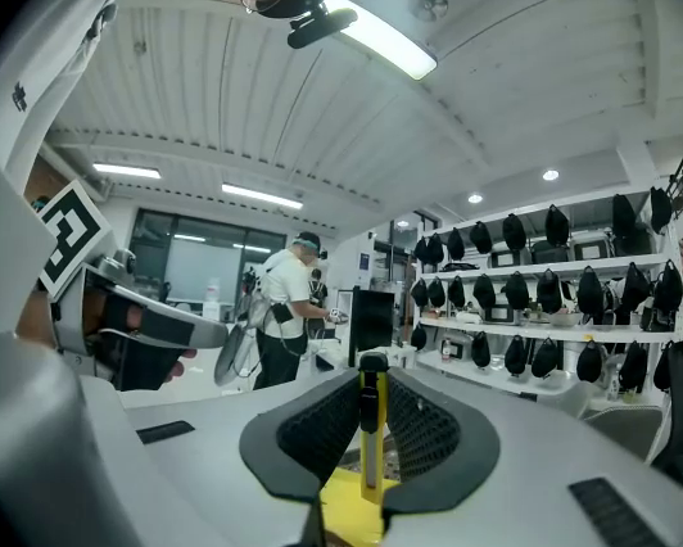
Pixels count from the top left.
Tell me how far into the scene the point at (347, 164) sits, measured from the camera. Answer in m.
2.40 m
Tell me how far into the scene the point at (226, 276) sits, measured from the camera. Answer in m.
4.18 m
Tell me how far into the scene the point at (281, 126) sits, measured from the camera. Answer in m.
1.83 m
